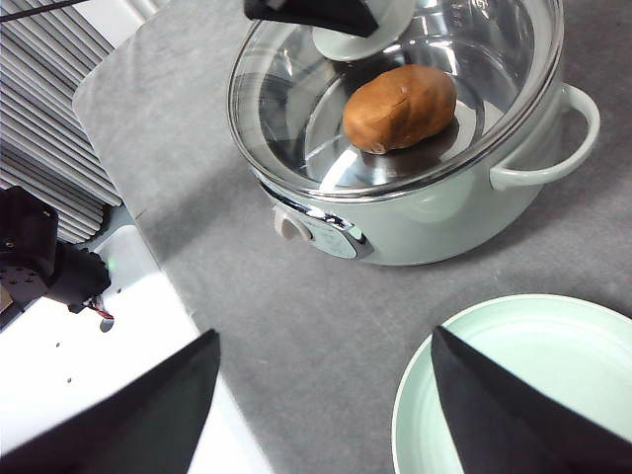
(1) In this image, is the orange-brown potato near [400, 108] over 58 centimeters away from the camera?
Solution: no
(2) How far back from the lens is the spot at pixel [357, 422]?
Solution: approximately 36 centimeters
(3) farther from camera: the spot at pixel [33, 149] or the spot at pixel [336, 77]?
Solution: the spot at pixel [33, 149]
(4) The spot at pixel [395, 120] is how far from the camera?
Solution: approximately 35 centimeters
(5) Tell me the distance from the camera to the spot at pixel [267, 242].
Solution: approximately 46 centimeters
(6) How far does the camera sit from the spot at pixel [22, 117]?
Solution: approximately 132 centimeters
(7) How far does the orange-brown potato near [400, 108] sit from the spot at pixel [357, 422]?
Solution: approximately 25 centimeters
